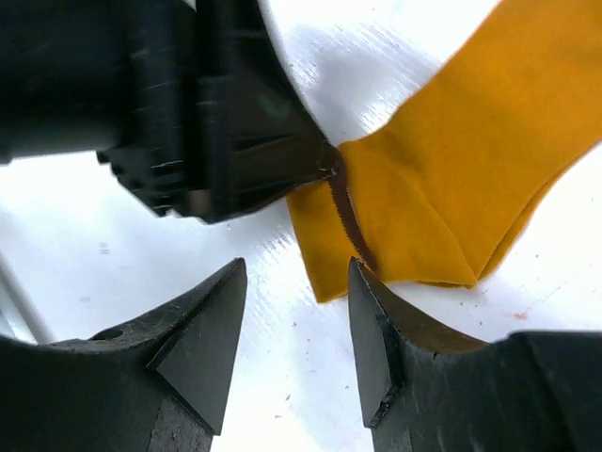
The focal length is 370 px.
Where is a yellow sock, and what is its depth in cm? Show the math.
Location: (448, 183)
Endpoints: (435, 76), (542, 196)
Span in pixels = √((542 − 435)² + (196 − 76)²) = 161 px
True span ≈ 8.1 cm
Distance = focal length × true span / span in pixels = 370 × 8.1 / 161 = 18.6 cm
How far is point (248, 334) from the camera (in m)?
0.224
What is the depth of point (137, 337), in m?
0.074
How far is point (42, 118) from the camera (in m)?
0.099
